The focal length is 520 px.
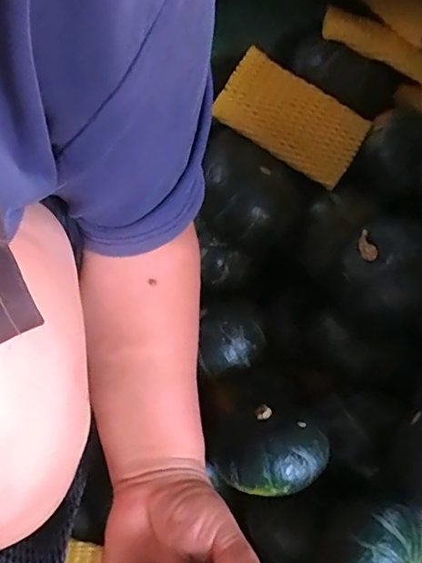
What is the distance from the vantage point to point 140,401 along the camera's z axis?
31.6 cm

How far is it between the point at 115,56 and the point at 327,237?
360 millimetres

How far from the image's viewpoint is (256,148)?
1.666ft

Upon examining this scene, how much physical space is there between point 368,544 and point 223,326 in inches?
8.45

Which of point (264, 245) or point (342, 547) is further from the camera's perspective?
point (264, 245)

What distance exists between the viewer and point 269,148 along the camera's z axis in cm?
50.9

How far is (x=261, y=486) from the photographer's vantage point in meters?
0.394

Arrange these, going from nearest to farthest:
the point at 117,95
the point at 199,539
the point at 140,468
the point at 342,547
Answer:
the point at 117,95
the point at 199,539
the point at 140,468
the point at 342,547

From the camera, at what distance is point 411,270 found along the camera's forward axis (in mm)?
424

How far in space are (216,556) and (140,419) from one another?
0.088 metres

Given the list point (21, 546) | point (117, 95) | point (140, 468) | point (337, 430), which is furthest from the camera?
point (337, 430)

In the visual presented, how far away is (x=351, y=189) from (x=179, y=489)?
33.9 centimetres

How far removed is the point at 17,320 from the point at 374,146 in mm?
443

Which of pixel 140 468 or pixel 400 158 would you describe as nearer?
pixel 140 468

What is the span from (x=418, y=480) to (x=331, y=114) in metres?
0.332

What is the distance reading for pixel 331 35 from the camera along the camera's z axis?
495 millimetres

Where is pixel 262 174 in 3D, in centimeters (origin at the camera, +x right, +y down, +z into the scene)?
(4.9, -10.2, 50.1)

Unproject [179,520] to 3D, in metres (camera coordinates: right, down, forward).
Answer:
(-0.018, 0.134, 0.285)

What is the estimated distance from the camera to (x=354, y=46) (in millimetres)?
495

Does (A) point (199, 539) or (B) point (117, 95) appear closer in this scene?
(B) point (117, 95)

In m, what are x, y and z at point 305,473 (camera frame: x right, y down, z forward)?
(0.072, 0.148, 0.394)

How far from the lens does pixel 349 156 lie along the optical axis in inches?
20.05

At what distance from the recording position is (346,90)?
1.666 feet
